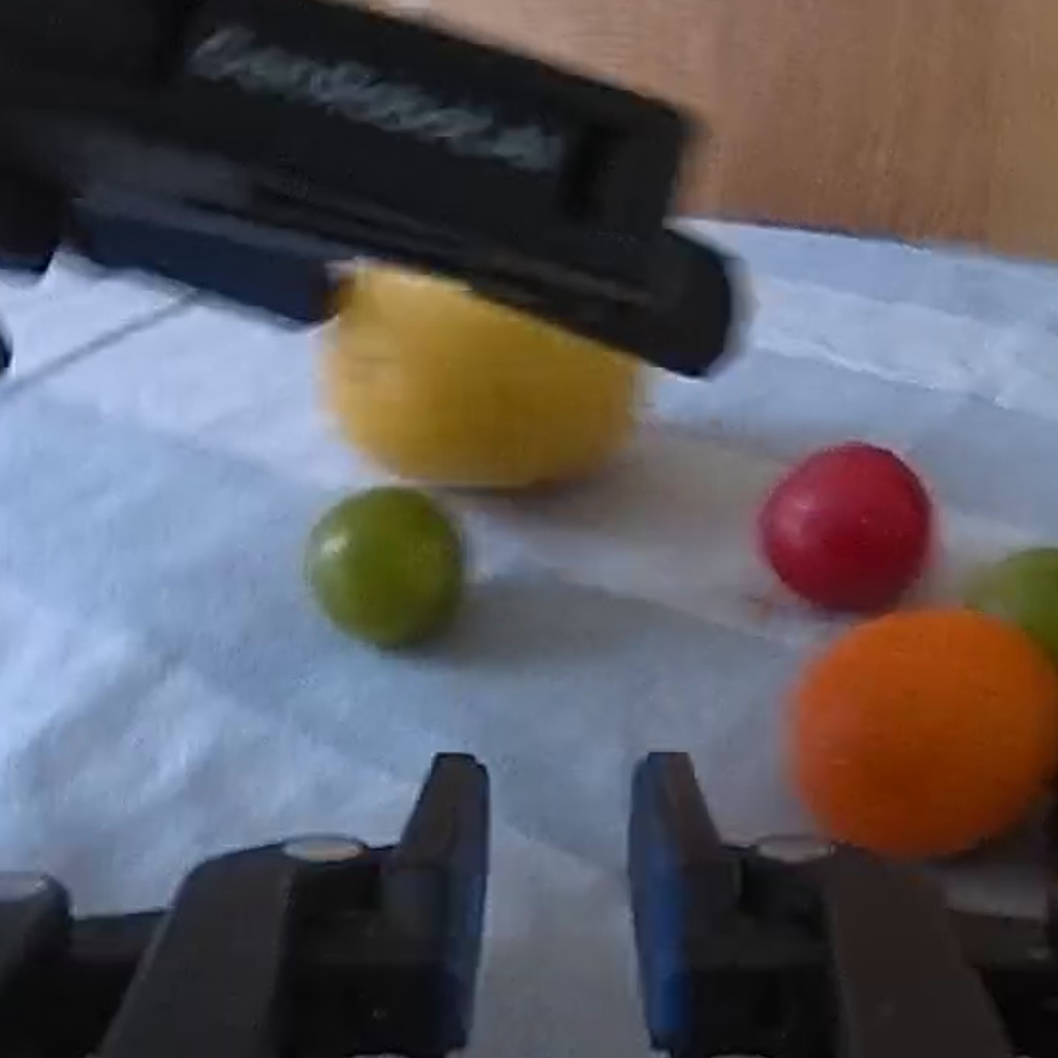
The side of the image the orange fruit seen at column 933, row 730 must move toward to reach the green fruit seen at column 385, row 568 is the left.
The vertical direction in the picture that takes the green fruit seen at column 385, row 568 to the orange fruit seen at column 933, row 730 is down.
